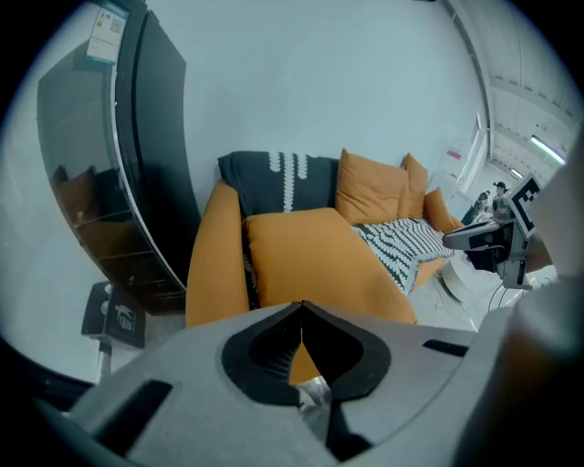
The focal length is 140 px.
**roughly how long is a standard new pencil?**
About 19 cm, or 7.5 inches.

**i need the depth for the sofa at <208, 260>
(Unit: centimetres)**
Around 22.5 centimeters.

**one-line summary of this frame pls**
A wide-angle wrist or gripper camera view of an orange sofa with cushions and patterned throws, next to a tall dark glossy cabinet or fridge.

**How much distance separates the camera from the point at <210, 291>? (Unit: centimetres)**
Around 18.6 centimeters.

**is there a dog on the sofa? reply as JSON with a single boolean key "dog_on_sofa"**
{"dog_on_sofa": false}

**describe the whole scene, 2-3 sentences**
A fisheye view looks over a gripper with dark jaws toward an orange sofa against a pale wall, with matching cushions and black-and-white patterned throws. A tall, dark, glossy appliance or cabinet stands on the left, with a small black box-shaped object beside it. On the right there is a mechanical device with a black-and-white marker, and a bright ceiling light further back.

